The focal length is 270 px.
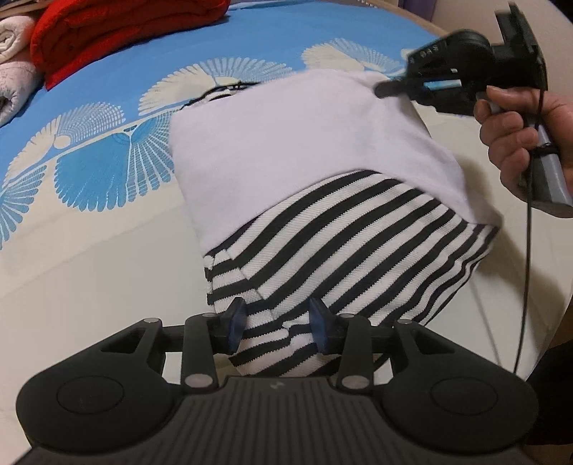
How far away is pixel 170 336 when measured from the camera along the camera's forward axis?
0.092m

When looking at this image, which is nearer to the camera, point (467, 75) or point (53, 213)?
point (467, 75)

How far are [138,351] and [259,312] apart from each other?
9.0 cm

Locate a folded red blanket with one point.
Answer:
[118,32]

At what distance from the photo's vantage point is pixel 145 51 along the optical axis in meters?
0.467

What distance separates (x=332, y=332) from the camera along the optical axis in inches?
3.94

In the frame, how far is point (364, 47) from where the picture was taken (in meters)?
0.480

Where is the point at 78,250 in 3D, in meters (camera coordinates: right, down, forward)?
(-0.208, 0.010, 0.217)

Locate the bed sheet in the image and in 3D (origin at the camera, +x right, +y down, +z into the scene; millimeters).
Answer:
(107, 161), at (-224, -104, 281)

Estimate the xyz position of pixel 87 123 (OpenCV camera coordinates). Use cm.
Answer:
(-32.4, -19.8, 32.7)

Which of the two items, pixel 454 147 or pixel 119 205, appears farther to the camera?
pixel 454 147

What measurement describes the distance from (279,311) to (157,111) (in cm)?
34.7

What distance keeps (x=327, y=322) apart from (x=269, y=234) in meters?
0.074

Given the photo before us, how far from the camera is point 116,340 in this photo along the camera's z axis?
0.076 m

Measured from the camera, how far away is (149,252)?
0.706 feet

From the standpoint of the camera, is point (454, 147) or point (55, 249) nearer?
point (55, 249)

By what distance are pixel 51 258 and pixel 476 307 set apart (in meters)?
0.437

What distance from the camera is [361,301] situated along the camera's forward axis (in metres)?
0.150

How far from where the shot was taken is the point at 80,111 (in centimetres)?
34.9
